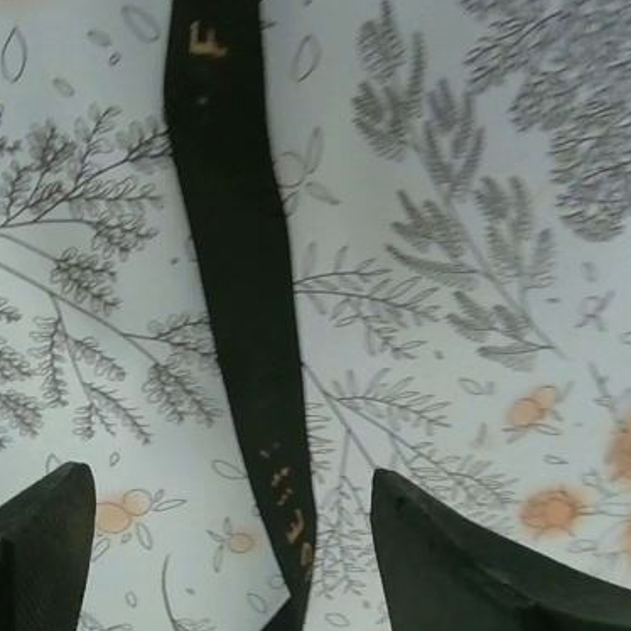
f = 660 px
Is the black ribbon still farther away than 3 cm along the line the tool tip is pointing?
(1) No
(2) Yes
(2) Yes
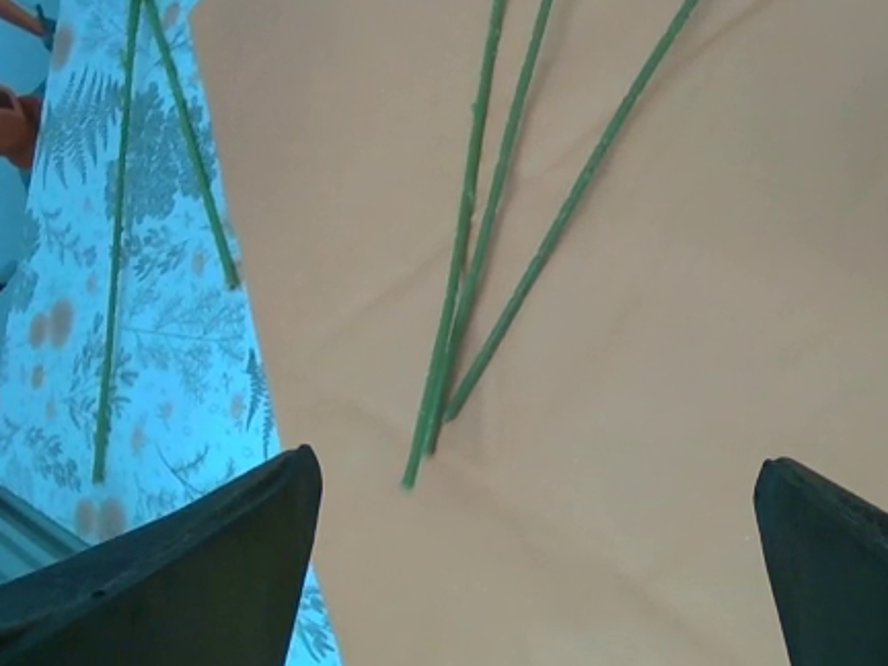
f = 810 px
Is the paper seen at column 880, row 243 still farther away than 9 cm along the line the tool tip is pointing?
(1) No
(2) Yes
(2) Yes
